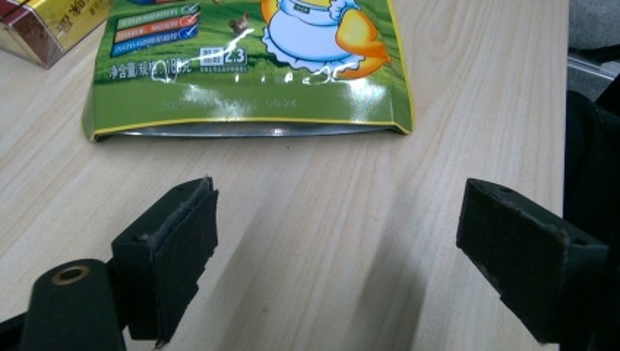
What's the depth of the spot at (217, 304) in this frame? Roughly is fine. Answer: approximately 0.11 meters
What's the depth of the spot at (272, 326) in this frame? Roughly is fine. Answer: approximately 0.10 meters
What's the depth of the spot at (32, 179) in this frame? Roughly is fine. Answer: approximately 0.12 meters
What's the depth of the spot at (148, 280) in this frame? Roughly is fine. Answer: approximately 0.06 meters
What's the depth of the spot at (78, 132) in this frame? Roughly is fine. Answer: approximately 0.13 meters
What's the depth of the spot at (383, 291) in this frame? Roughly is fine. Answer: approximately 0.11 meters
